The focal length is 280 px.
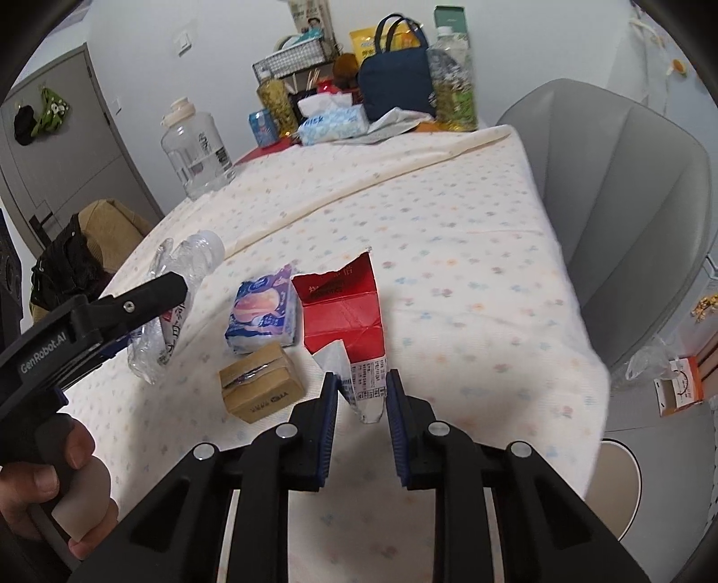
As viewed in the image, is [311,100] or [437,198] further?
[311,100]

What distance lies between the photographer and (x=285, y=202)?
1.123 ft

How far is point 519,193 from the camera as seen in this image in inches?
10.54

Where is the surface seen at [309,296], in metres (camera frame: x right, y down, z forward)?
(-0.027, -0.006, 0.150)

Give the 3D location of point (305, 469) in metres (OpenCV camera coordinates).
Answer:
(-0.015, 0.045, 0.066)

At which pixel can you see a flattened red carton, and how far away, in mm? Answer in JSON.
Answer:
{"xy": [346, 314], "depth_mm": 151}

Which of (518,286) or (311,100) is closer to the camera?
(518,286)

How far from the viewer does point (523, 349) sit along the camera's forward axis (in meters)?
0.151

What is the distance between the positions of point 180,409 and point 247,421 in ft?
0.247

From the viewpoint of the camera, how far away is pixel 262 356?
160 millimetres

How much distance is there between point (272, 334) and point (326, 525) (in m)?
0.126

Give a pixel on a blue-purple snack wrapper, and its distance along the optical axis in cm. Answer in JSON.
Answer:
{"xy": [265, 314], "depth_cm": 18.8}

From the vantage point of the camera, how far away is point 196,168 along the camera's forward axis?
1.404 ft

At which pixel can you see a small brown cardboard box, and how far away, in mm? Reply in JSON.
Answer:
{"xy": [260, 388], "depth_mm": 147}

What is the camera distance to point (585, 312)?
39.0cm

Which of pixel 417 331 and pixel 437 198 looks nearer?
pixel 417 331

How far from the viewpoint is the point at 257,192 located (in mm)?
388

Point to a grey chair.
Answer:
(619, 202)

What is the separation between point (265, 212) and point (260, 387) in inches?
10.72

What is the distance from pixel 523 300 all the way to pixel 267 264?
235 mm

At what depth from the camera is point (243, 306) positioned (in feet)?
0.656
